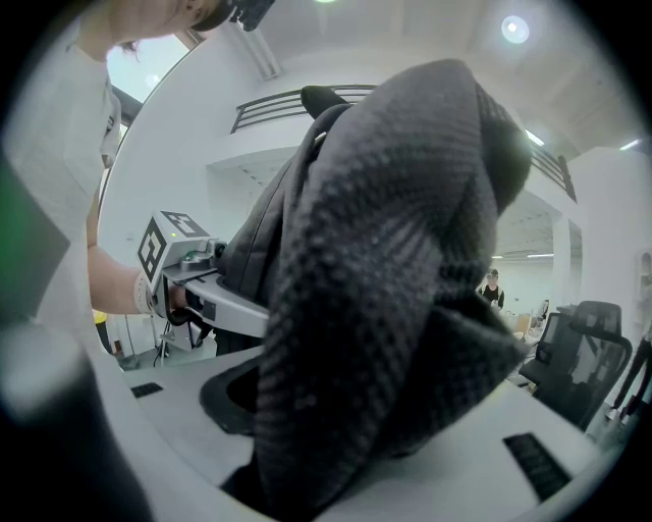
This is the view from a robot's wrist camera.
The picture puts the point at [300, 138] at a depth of 137 centimeters.
